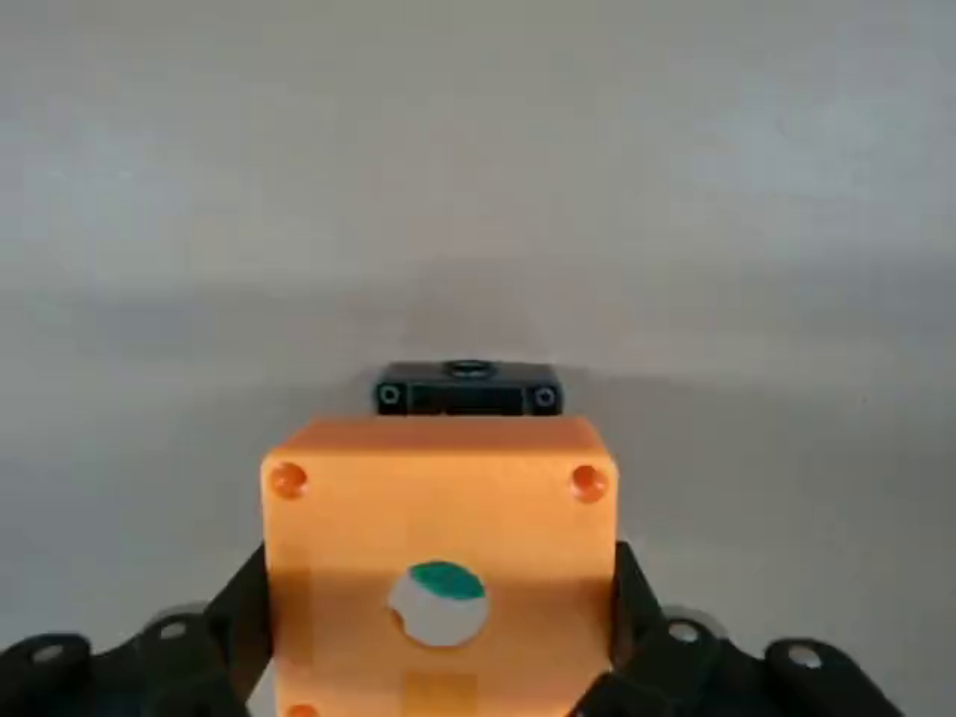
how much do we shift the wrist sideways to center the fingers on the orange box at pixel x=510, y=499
1.5 cm right.
